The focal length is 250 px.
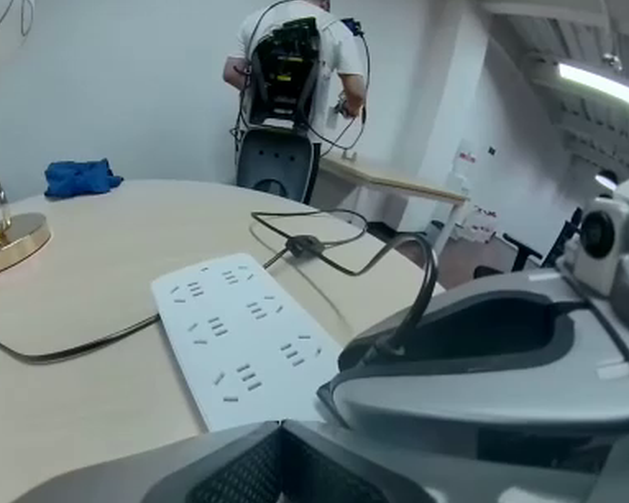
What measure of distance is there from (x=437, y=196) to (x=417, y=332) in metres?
1.531

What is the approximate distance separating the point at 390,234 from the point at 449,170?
35.15 inches

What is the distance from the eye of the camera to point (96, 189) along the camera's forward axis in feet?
1.265

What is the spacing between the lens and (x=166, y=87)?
1.164m

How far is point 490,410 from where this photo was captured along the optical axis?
0.153 ft

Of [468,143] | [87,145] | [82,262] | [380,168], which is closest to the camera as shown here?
[82,262]

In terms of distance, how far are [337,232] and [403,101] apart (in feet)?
7.303

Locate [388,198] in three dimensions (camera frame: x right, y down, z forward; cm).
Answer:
(74.3, -54.8, 252.7)

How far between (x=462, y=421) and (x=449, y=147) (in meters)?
2.755

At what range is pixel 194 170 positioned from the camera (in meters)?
1.435

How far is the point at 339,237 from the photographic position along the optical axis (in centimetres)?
39.0

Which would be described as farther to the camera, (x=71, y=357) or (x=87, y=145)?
(x=87, y=145)

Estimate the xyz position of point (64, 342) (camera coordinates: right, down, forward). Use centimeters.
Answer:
(-17.7, 5.6, 11.7)

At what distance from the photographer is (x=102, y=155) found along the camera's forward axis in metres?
1.093

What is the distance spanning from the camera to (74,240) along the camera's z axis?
0.234m

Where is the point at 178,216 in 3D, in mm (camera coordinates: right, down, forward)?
(-203, -60, 347)

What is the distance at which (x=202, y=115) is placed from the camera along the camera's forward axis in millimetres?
1338

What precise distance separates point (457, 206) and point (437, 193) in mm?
295

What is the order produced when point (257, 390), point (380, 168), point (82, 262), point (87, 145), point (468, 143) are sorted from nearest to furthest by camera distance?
point (257, 390)
point (82, 262)
point (87, 145)
point (380, 168)
point (468, 143)

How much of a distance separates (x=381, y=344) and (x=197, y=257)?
22.7cm

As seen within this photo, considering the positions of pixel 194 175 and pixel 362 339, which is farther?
pixel 194 175

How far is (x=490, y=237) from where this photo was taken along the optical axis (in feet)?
12.196

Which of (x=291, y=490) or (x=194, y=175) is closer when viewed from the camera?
(x=291, y=490)
